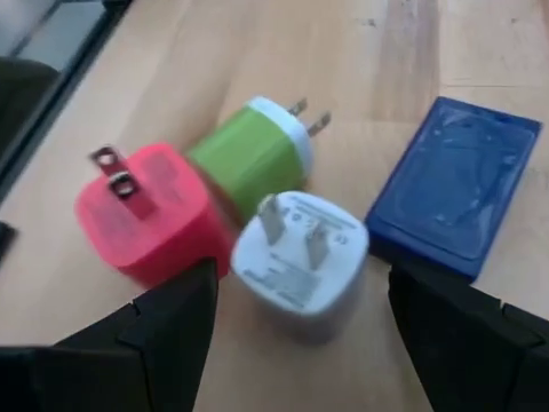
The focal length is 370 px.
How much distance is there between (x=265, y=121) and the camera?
12.1 cm

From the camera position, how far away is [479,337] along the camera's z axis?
67 millimetres

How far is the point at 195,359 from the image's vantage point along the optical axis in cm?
8.3

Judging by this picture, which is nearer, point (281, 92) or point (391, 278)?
point (391, 278)

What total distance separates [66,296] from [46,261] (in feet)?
0.071

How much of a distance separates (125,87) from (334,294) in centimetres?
16.4

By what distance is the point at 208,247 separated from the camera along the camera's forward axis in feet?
0.362

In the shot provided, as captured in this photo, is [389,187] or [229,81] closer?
[389,187]

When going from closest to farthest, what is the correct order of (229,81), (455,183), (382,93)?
(455,183), (382,93), (229,81)

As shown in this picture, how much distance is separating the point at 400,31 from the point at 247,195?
114 mm

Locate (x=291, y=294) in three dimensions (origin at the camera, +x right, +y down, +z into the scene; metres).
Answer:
(0.004, 0.022, 0.092)

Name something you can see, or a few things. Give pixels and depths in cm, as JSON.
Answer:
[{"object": "white charger", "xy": [301, 266], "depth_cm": 9.5}]

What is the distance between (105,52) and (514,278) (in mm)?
227

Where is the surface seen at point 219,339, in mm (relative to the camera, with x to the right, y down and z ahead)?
(-19, 46, 126)

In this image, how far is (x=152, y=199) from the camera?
9.9cm

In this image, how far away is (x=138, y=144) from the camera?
0.173 metres

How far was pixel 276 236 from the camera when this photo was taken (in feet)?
0.324

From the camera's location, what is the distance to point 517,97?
14.3cm
